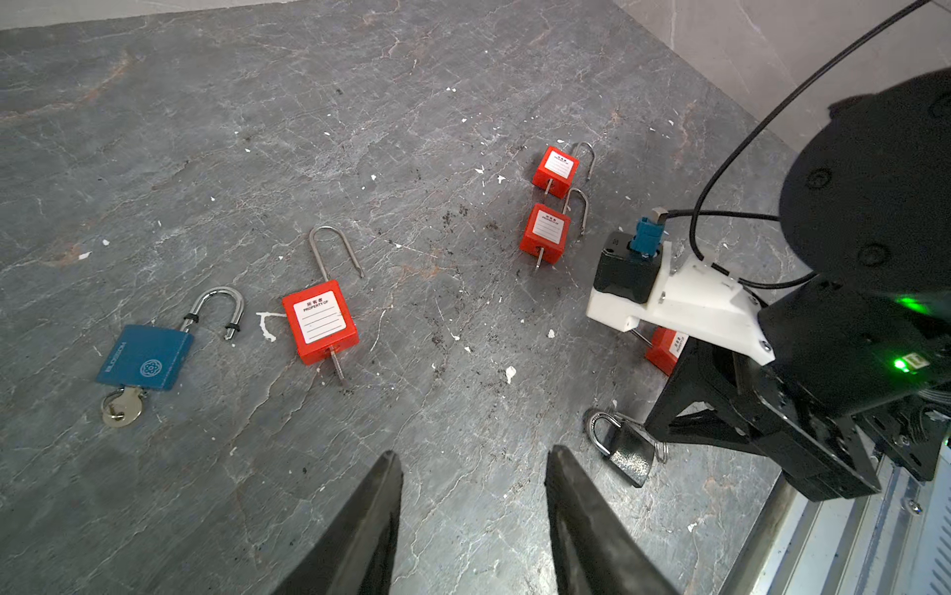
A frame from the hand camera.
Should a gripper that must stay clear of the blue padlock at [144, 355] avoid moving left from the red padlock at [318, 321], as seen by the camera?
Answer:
Yes.
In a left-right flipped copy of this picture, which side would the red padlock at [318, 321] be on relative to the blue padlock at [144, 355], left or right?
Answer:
Left.
